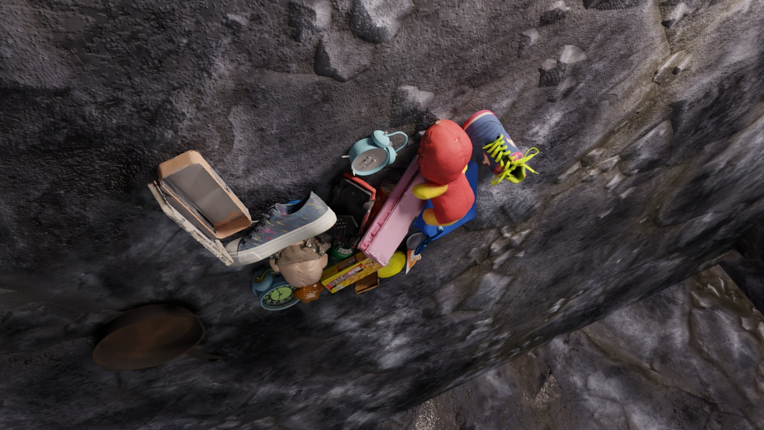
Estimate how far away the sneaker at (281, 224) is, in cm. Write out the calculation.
Edge pixels: (226, 250), (328, 205)
Physical size across the line of sight ≈ 21.1 cm
Apparent size = sqrt((328 - 226)^2 + (250 - 205)^2) = 111 px
Focal length ≈ 550 px
Depth = focal length * physical size / apparent size = 550 * 21.1 / 111 = 104.5 cm
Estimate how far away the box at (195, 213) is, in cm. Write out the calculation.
Edge pixels: (157, 170), (233, 258)
Physical size across the line of sight ≈ 19.6 cm
Apparent size = sqrt((233 - 157)^2 + (258 - 170)^2) = 116 px
Depth = focal length * physical size / apparent size = 550 * 19.6 / 116 = 92.9 cm
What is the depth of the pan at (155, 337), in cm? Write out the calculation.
Edge pixels: (94, 346), (203, 334)
Physical size across the line of sight ≈ 25.2 cm
Apparent size = sqrt((203 - 94)^2 + (346 - 334)^2) = 110 px
Depth = focal length * physical size / apparent size = 550 * 25.2 / 110 = 126.0 cm
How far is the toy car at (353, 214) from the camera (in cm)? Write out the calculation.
Edge pixels: (360, 178), (336, 241)
Physical size across the line of sight ≈ 13.5 cm
Apparent size = sqrt((360 - 336)^2 + (241 - 178)^2) = 67 px
Depth = focal length * physical size / apparent size = 550 * 13.5 / 67 = 110.8 cm
